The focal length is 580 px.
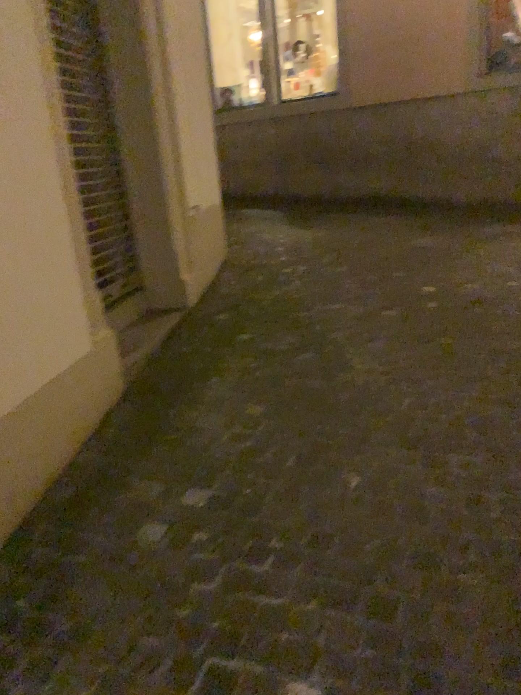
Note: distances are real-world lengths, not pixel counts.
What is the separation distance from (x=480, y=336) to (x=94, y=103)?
2.65 m

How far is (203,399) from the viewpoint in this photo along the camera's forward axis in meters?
2.72

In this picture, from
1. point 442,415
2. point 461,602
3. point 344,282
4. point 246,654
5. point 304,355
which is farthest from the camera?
point 344,282

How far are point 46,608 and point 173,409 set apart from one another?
112 centimetres

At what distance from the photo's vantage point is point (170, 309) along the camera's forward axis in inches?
155

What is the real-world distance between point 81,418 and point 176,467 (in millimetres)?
535

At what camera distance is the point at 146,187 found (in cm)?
376

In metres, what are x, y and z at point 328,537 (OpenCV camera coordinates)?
(0.22, 0.62, 1.83)

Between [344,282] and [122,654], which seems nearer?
[122,654]

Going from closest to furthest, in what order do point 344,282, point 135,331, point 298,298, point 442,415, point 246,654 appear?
point 246,654 → point 442,415 → point 135,331 → point 298,298 → point 344,282

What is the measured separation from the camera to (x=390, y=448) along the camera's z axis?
2.26 meters

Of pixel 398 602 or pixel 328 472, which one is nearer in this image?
pixel 398 602

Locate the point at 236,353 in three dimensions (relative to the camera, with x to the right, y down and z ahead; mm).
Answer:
(-128, 72, 3203)

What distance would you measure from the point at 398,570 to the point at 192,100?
3.63 m

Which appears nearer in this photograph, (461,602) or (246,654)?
(246,654)

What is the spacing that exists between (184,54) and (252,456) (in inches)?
121

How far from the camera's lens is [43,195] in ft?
7.37

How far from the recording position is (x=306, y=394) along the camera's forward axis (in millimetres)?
2709

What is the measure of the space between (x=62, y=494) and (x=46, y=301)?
0.73m

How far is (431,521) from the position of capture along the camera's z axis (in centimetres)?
186

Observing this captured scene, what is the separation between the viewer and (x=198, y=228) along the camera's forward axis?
440 cm

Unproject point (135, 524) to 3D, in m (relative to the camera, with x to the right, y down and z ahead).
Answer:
(-0.41, 0.61, 1.94)

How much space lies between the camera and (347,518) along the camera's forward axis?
190cm
